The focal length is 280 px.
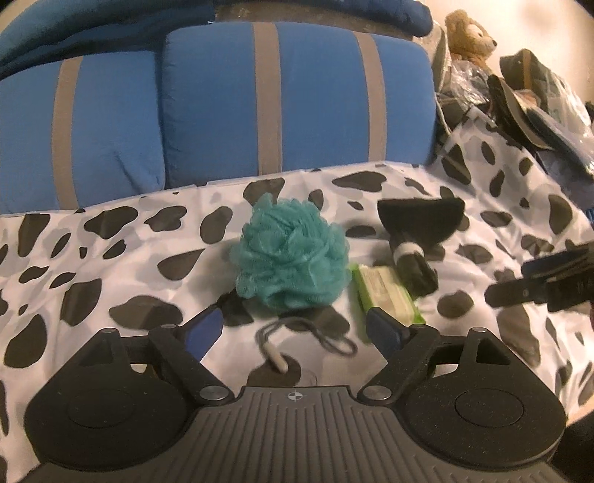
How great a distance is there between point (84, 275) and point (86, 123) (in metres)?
0.269

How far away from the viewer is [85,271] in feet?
0.940

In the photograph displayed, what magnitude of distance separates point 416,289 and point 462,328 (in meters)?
0.072

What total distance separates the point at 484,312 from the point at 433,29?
0.774 m

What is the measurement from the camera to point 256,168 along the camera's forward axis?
47.7cm

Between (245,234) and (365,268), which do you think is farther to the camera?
(365,268)

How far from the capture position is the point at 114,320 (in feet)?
0.782

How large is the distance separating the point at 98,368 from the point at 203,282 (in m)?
0.255

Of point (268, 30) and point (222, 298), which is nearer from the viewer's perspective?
point (222, 298)

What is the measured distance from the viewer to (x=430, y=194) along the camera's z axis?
48.5 cm

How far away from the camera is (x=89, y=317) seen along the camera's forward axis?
0.227 m

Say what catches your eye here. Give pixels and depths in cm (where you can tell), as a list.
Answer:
- frilly teal mesh pouf (293, 256)
- blue cushions (297, 104): 44.5 cm
- spotted sheet (111, 267): 28.7 cm
- thin grey cord (322, 339)

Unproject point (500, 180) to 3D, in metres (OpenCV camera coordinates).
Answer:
(0.436, -0.142, 0.455)

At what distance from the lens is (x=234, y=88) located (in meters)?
0.409

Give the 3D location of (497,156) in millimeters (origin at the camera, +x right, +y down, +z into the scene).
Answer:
(444, -200, 462)

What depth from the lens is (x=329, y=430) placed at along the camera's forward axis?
0.161ft

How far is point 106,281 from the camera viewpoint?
26.7cm

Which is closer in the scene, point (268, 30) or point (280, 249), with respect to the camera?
point (280, 249)
